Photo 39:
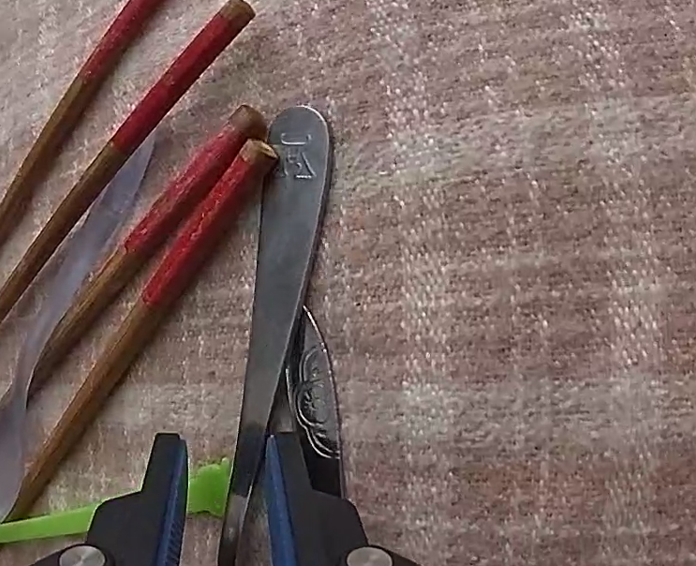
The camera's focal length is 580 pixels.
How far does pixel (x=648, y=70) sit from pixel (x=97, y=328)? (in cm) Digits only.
14.7
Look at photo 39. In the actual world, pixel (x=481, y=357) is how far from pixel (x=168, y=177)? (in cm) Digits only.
8.8
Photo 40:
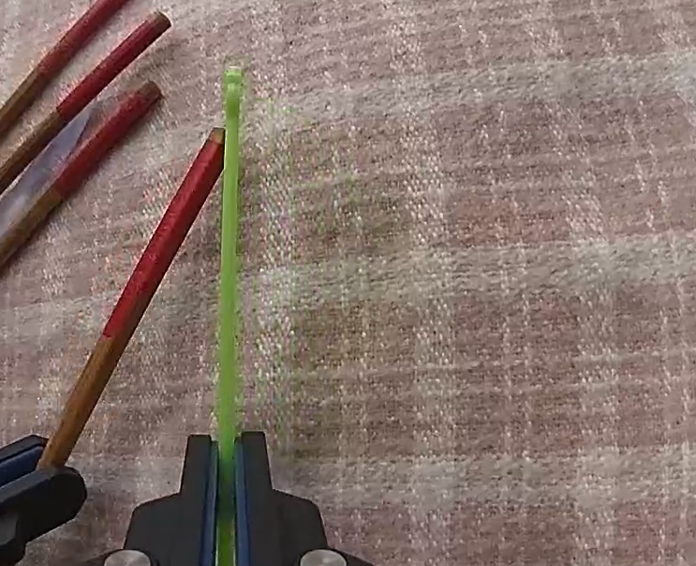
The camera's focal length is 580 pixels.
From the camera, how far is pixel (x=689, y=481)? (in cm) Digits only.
11.3
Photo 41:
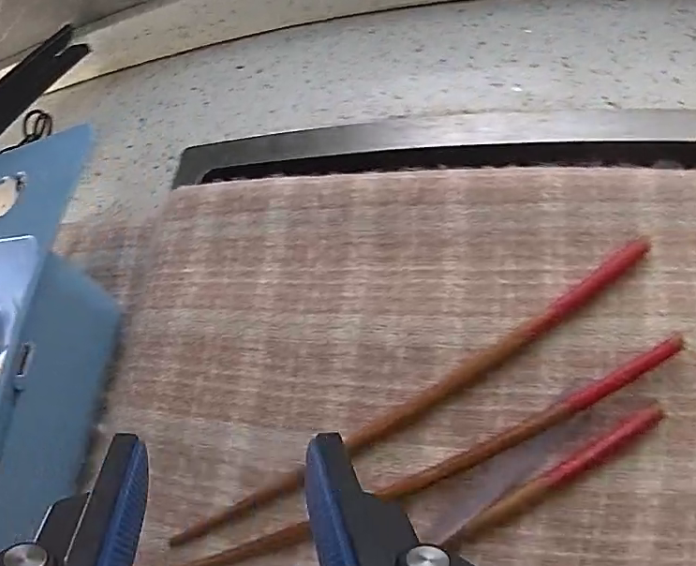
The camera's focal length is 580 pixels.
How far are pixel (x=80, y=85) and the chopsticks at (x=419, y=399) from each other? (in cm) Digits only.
40.5
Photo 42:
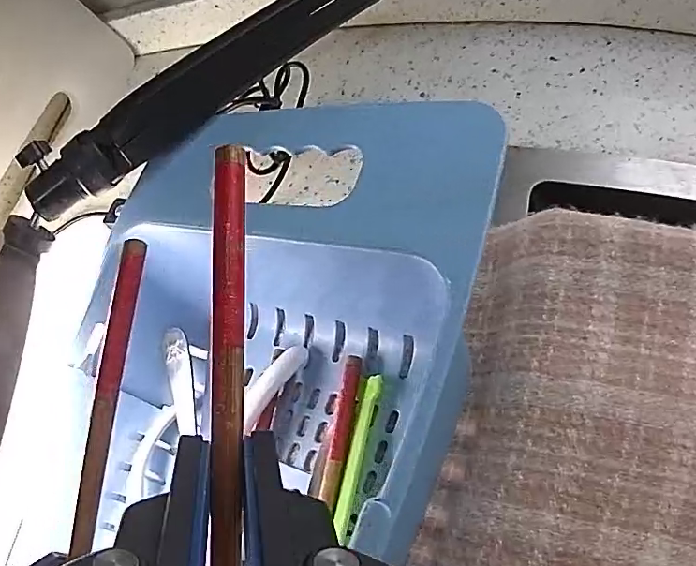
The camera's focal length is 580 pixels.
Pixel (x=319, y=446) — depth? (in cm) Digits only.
25.1
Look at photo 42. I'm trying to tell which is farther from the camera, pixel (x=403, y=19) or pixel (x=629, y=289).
pixel (x=403, y=19)
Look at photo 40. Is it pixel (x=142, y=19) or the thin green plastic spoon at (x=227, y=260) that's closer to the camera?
thin green plastic spoon at (x=227, y=260)
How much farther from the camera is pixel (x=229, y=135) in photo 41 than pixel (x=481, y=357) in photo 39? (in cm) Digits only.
24.6
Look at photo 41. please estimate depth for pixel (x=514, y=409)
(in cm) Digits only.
19.6
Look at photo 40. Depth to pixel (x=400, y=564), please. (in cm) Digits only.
12.7
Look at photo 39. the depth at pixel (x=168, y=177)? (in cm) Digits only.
14.0
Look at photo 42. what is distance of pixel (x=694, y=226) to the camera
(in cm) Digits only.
24.0
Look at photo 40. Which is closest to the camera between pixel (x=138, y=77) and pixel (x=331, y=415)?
pixel (x=331, y=415)
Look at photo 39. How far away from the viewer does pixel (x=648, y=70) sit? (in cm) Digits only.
9.2
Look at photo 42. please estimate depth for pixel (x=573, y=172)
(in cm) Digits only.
27.4
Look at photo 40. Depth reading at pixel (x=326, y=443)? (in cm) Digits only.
13.7
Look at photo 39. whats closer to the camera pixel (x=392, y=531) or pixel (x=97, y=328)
pixel (x=392, y=531)
